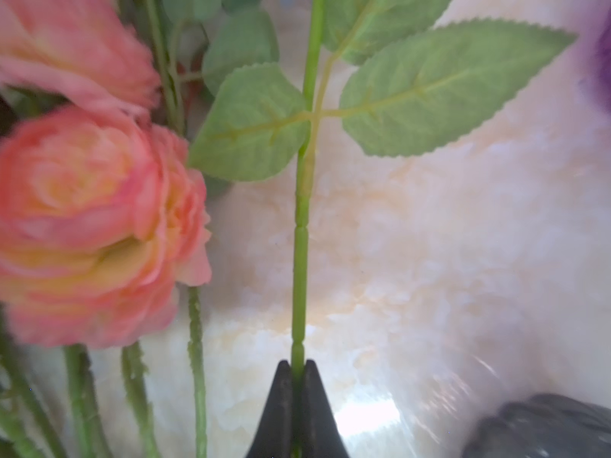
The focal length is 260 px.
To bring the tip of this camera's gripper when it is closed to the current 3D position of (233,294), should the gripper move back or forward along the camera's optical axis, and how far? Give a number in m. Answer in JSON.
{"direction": "forward", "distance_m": 0.043}

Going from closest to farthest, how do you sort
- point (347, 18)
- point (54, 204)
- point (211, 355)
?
point (54, 204) → point (347, 18) → point (211, 355)

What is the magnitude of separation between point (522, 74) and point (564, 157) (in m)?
0.11

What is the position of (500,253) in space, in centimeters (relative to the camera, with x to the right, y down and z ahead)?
(10.6, 1.3, 14.5)

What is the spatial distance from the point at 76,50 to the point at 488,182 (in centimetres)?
18.4

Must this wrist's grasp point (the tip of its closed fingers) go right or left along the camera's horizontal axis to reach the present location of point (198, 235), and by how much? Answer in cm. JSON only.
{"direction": "left", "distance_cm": 3.2}

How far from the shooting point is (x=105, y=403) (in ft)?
0.43

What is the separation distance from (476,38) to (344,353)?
0.13 meters

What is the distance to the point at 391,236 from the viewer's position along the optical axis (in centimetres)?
14.2

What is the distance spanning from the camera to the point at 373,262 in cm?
14.1

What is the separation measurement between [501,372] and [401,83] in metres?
0.15

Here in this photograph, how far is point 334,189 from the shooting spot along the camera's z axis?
0.14 m

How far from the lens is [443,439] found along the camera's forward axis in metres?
0.14

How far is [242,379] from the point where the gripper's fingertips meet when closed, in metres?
0.06

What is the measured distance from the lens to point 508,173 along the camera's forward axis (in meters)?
0.15

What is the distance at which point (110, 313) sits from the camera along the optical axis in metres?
0.07

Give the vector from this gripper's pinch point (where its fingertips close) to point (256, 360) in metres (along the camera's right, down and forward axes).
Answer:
(-0.022, 0.016, 0.043)

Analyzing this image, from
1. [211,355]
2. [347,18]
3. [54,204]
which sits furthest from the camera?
[211,355]

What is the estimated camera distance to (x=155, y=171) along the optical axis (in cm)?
7.7

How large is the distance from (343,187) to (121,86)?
0.10m

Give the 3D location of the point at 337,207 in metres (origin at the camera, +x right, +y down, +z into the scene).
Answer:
(0.017, -0.011, 0.141)

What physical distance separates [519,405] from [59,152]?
0.22 metres

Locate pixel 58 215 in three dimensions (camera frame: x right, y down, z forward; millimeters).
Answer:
(-61, -3, 60)

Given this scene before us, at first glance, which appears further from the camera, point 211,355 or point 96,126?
point 211,355

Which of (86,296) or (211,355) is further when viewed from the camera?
(211,355)

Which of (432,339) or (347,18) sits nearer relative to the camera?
(347,18)

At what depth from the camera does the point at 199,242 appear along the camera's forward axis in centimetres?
8.8
